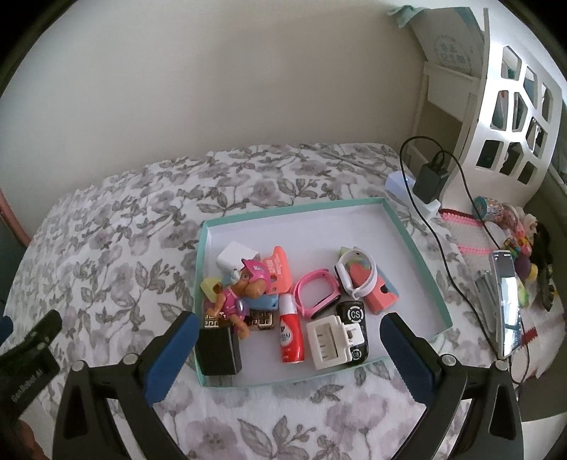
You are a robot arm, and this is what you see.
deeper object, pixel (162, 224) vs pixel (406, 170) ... Pixel (406, 170).
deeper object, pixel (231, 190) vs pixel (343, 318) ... Pixel (231, 190).
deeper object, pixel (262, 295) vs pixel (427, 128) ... Pixel (427, 128).
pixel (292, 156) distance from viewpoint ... 46.8 cm.
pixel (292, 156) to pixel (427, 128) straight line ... 39.5 cm.
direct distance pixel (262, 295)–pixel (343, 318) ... 9.0 cm.
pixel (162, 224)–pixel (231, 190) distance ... 14.6 cm.
